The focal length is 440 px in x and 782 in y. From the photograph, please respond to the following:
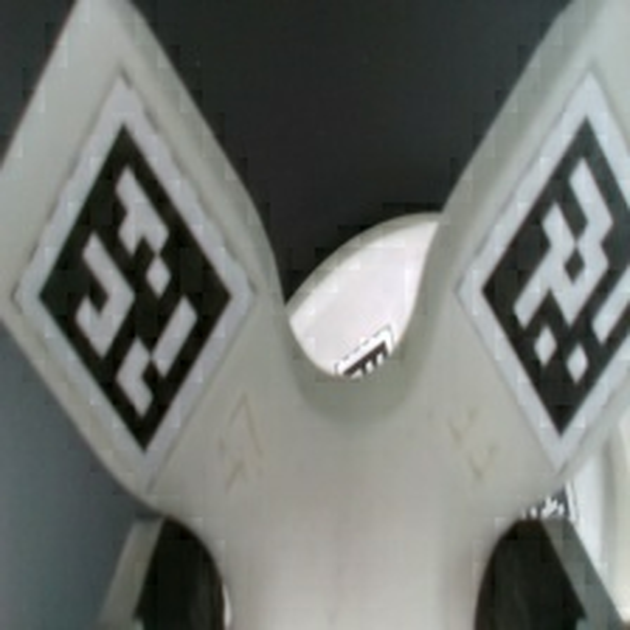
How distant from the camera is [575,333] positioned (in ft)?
0.214

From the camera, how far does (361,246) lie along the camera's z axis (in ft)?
0.602

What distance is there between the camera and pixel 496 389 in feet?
0.220

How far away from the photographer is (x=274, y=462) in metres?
0.070

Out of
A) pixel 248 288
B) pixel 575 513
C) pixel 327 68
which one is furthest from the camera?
pixel 575 513

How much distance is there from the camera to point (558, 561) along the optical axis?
0.236 ft

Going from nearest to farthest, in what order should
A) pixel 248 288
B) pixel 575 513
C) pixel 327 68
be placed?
pixel 248 288 → pixel 327 68 → pixel 575 513

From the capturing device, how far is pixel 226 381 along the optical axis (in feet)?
0.219

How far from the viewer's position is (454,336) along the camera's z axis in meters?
0.065

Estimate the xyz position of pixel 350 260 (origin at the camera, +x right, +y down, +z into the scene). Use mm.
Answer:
(13, -11, 181)

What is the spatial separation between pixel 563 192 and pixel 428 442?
0.028 m

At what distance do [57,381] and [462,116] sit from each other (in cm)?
16.5

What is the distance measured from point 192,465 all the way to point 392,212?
0.136 meters

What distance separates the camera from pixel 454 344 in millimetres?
66

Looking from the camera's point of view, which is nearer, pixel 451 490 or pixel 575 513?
pixel 451 490

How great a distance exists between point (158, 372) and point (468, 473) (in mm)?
48

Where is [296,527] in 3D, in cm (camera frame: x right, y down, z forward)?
(-0.4, 2.0, 7.2)

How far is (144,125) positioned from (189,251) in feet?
0.036

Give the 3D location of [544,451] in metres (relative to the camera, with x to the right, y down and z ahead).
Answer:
(0.035, 0.012, 0.069)

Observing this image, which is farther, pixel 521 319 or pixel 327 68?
pixel 327 68

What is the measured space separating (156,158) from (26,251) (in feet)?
0.063

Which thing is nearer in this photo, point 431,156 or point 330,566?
point 330,566

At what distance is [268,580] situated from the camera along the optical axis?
7.4 cm
